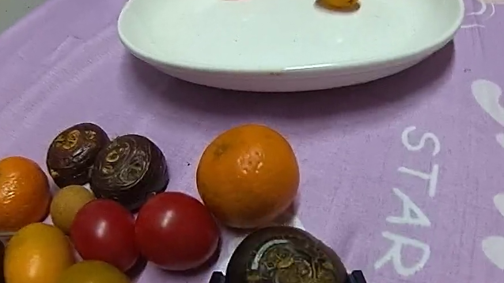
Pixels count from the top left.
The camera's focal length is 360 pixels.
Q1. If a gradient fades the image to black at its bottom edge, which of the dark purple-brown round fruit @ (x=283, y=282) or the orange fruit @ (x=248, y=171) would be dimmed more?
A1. the dark purple-brown round fruit

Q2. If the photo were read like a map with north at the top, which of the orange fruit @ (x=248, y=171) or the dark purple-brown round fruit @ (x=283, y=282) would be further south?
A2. the dark purple-brown round fruit

